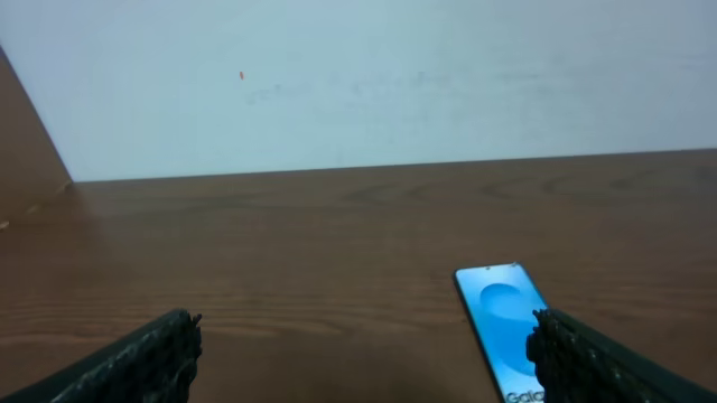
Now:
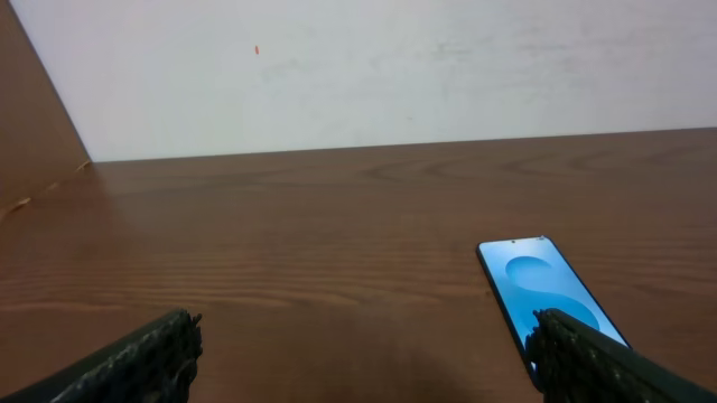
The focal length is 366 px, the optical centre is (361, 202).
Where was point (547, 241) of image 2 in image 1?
[518, 268]
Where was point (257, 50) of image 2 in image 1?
[242, 76]
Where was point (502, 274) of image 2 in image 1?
[477, 301]
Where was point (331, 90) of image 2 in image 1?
[314, 113]
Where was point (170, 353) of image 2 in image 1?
on the gripper
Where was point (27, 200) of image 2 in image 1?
[6, 225]
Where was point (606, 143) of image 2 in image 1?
[576, 166]
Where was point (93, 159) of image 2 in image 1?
[74, 179]
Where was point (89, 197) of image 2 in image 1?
[71, 220]
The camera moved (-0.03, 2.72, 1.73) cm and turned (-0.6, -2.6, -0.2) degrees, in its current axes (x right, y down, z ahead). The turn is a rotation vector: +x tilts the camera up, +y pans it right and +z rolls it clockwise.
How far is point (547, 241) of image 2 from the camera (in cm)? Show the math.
In image 1: (518, 268)
Lens distortion: small
Corrected for the turn = (518, 268) rotated by (0.6, 2.6, 0.2) degrees = (538, 266)
Disparity in y = 266 - 241 = 25 px
Pixels from centre = 266 - 202 = 64 px
Depth = (focal length · move down - pixels from centre · move ahead) / disparity = (366 · 2.72 - 64 · 1.73) / 25 = (995.52 - 110.72) / 25 = 884.8 / 25 = 35.4 cm
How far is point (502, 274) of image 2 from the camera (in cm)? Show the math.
In image 1: (477, 301)
Lens distortion: small
Corrected for the turn = (477, 301) rotated by (0.6, 2.6, 0.2) degrees = (495, 299)
Disparity in y = 299 - 274 = 25 px
Pixels from centre = 299 - 202 = 97 px
Depth = (focal length · move down - pixels from centre · move ahead) / disparity = (366 · 2.72 - 97 · 1.73) / 25 = (995.52 - 167.81) / 25 = 827.71 / 25 = 33.1 cm
